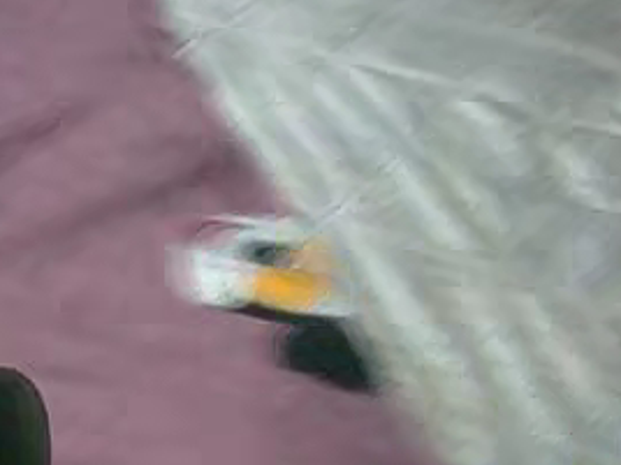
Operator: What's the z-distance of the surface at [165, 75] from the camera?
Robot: Around 58.9 cm.
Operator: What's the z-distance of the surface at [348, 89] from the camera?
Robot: Around 65.6 cm.
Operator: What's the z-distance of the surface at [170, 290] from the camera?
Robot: Around 42.8 cm.
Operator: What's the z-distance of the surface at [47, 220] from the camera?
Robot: Around 46.3 cm.
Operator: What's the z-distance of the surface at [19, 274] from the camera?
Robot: Around 42.9 cm.
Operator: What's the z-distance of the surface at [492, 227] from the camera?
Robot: Around 52.9 cm.
